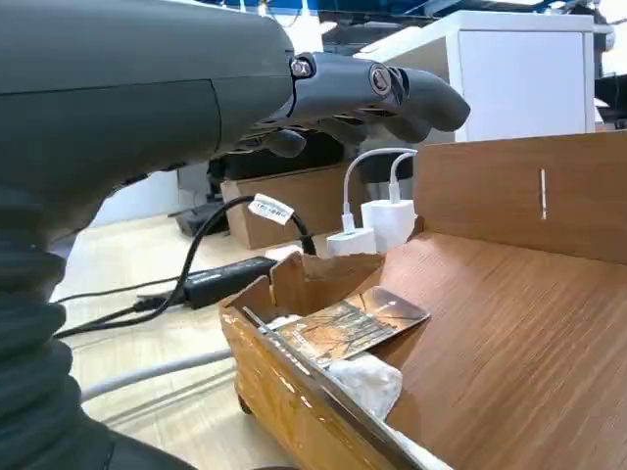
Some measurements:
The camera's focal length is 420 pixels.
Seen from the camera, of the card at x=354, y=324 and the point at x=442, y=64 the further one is the point at x=442, y=64.
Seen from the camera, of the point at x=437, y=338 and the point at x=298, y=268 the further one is the point at x=298, y=268.
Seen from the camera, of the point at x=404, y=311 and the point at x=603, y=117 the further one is the point at x=603, y=117.
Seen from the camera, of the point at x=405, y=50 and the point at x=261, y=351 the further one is the point at x=405, y=50.
